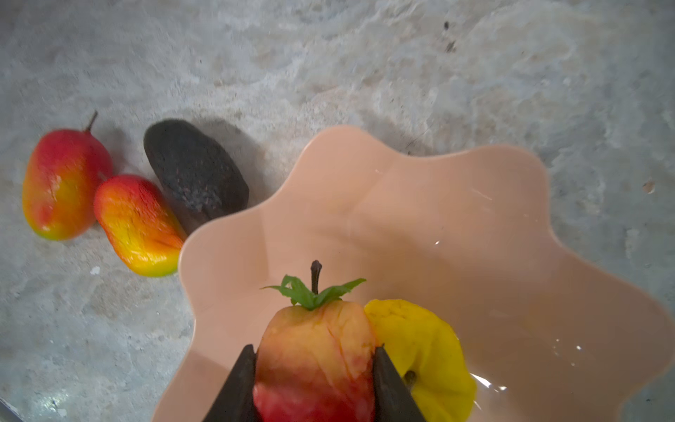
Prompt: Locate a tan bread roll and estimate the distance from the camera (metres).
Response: I don't see any tan bread roll in this image.

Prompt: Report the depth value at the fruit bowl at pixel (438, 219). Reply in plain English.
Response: Depth: 0.159 m.

